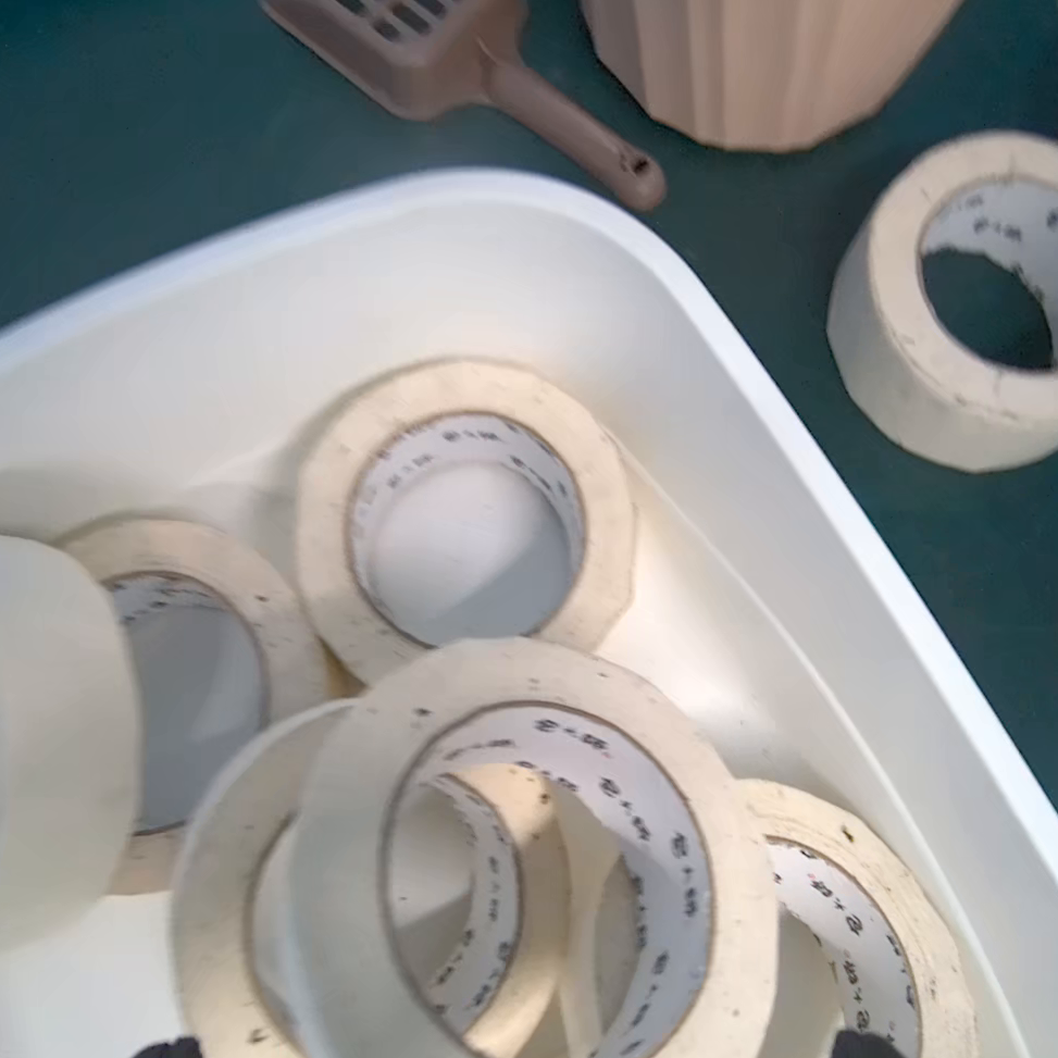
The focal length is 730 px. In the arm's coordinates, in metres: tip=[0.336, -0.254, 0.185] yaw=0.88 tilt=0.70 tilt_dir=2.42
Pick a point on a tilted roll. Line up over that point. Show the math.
Tilted roll: pixel (532, 921)
Spot straight below the gripper: (510, 889)
Gap right in the picture ≈ 0.007 m
Gap up in the picture ≈ -0.008 m
Picture right, in the arm's axes = (cos(yaw), sin(yaw)) = (cos(0.88), sin(0.88)) = (0.637, 0.771)
Picture up, in the arm's axes = (-sin(yaw), cos(yaw)) = (-0.771, 0.637)
Move = gap right × picture right + gap up × picture up = 0.007 × (0.637, 0.771) + (-0.008) × (-0.771, 0.637) = (0.011, 0.000) m
Goal = tip + move = (0.336, -0.254) + (0.011, 0.000) = (0.347, -0.254) m
Length of the move = √(0.011² + 0.000²) = 0.011 m
Lined up already (within 0.02 m)? 0.011 < 0.02, so yes
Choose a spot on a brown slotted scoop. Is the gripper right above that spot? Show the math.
Brown slotted scoop: pixel (436, 20)
Spot straight below the gripper: (510, 889)
Gap right in the picture ≈ -0.031 m
Gap up in the picture ≈ 0.315 m
Picture right, in the arm's axes = (cos(yaw), sin(yaw)) = (cos(0.88), sin(0.88)) = (0.637, 0.771)
Picture up, in the arm's axes = (-sin(yaw), cos(yaw)) = (-0.771, 0.637)
Move = gap right × picture right + gap up × picture up = -0.031 × (0.637, 0.771) + 0.315 × (-0.771, 0.637) = (-0.263, 0.177) m
Goal = tip + move = (0.336, -0.254) + (-0.263, 0.177) = (0.073, -0.077) m
Length of the move = √((-0.263)² + 0.177²) = 0.317 m
Lined up (within 0.02 m)? 0.317 ≥ 0.02, so no
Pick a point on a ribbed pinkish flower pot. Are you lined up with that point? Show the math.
Ribbed pinkish flower pot: pixel (756, 29)
Spot straight below the gripper: (510, 889)
Gap right in the picture ≈ 0.085 m
Gap up in the picture ≈ 0.270 m
Picture right, in the arm's axes = (cos(yaw), sin(yaw)) = (cos(0.88), sin(0.88)) = (0.637, 0.771)
Picture up, in the arm's axes = (-sin(yaw), cos(yaw)) = (-0.771, 0.637)
Move = gap right × picture right + gap up × picture up = 0.085 × (0.637, 0.771) + 0.270 × (-0.771, 0.637) = (-0.154, 0.238) m
Goal = tip + move = (0.336, -0.254) + (-0.154, 0.238) = (0.182, -0.016) m
Length of the move = √((-0.154)² + 0.238²) = 0.283 m
Lined up (within 0.02 m)? 0.283 ≥ 0.02, so no
